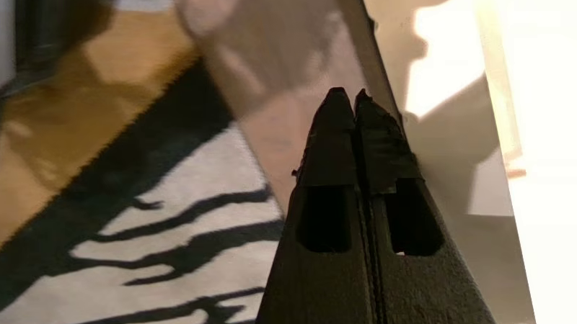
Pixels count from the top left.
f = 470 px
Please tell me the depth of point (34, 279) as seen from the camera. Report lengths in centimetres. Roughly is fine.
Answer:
72 centimetres
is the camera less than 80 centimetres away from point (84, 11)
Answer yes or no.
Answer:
yes
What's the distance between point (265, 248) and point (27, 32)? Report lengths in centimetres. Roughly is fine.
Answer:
41 centimetres
